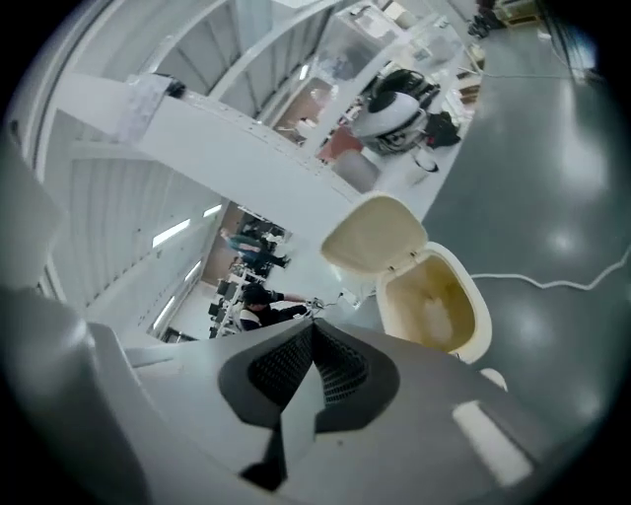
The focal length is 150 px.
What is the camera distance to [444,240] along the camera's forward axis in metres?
0.604

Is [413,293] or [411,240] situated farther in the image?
[413,293]

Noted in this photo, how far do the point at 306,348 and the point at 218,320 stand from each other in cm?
594.4

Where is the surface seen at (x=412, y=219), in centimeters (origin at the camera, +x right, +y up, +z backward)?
(19.3, 6.0, -26.4)

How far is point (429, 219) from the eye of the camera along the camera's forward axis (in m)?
0.717

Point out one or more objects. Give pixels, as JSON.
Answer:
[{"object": "bin", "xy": [472, 301]}]

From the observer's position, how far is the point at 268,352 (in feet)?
0.211

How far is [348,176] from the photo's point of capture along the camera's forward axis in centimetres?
71.9

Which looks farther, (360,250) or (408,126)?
(408,126)

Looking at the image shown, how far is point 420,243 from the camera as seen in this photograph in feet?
1.018

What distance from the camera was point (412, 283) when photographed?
14.53 inches

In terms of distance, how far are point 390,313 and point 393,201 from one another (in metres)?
0.282

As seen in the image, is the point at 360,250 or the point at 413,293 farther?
the point at 413,293

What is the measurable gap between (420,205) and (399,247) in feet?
2.788

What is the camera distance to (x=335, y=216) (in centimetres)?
56.1

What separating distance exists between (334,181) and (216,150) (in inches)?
17.26

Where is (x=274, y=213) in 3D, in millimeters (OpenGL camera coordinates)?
(-144, 127, -507)

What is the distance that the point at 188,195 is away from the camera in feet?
9.052
